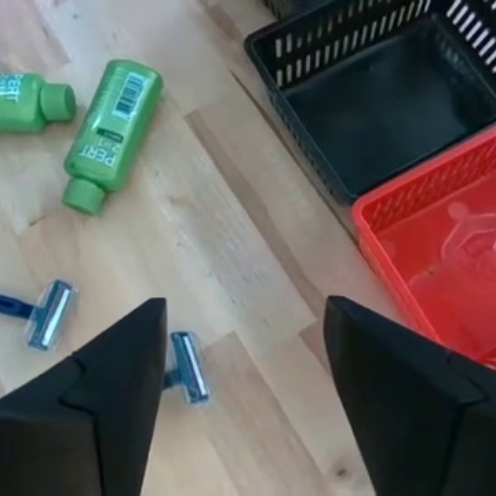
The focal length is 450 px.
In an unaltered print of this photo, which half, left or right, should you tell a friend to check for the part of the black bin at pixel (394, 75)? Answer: right
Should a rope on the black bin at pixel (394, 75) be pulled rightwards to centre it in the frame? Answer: no
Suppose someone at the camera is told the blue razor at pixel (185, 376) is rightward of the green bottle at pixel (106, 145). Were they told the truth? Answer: yes
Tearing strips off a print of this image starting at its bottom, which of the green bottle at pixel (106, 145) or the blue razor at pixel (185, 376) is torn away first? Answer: the blue razor
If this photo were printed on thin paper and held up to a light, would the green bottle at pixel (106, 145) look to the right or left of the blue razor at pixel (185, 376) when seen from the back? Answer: right
